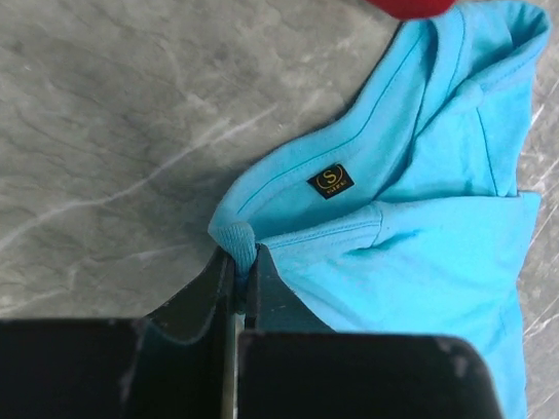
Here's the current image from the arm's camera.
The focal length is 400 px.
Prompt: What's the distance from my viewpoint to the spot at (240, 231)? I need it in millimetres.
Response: approximately 139 millimetres

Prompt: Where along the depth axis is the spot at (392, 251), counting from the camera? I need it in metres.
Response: approximately 0.225 metres

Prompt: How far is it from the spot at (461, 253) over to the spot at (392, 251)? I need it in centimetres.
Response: approximately 6.3 centimetres

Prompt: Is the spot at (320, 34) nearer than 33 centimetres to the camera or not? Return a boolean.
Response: true

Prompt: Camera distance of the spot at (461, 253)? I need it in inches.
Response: approximately 10.2 inches

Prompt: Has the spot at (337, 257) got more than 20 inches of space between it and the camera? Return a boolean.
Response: false

